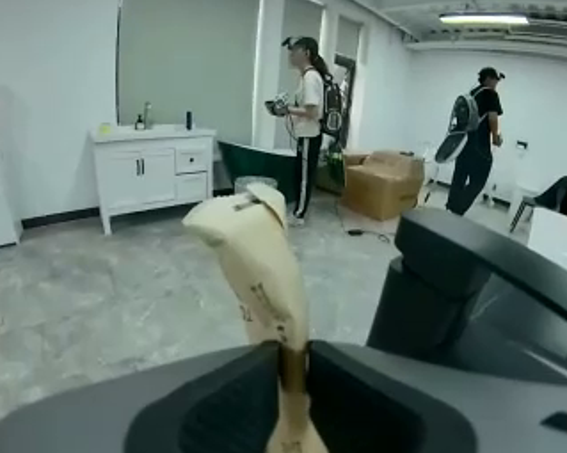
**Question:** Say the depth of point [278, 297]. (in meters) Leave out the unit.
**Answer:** 0.107

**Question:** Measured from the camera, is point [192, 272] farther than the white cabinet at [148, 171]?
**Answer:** no

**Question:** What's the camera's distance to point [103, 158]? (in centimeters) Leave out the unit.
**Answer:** 176.5

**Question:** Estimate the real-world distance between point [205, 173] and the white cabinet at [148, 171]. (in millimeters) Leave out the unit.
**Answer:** 509

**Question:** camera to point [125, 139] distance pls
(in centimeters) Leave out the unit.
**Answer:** 179.3

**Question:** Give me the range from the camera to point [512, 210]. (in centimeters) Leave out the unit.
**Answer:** 310.4

